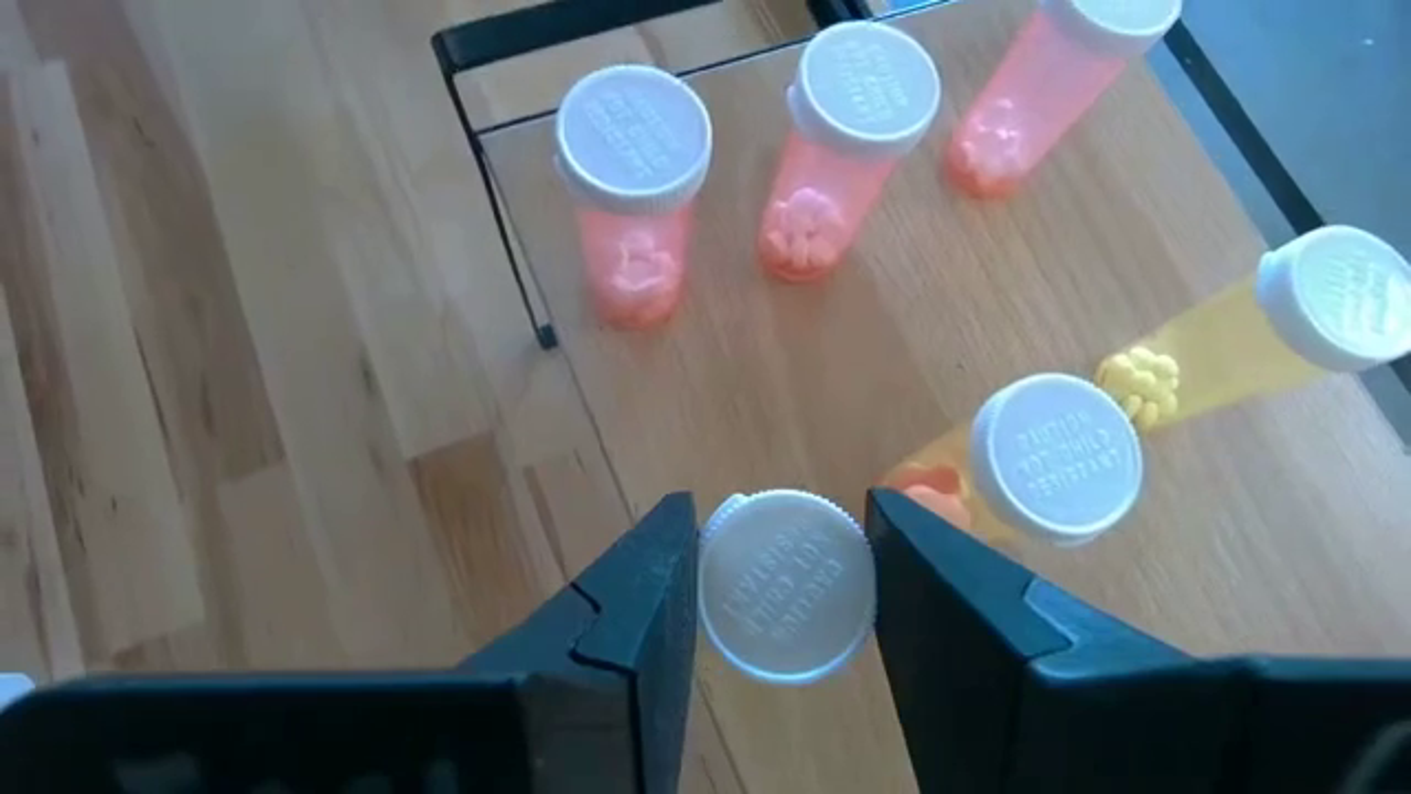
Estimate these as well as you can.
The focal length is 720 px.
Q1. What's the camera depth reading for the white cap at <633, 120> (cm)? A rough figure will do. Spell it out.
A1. twelve centimetres

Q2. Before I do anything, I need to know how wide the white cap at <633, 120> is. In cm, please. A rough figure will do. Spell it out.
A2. three centimetres

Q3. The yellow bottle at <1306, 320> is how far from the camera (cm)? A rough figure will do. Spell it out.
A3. thirteen centimetres

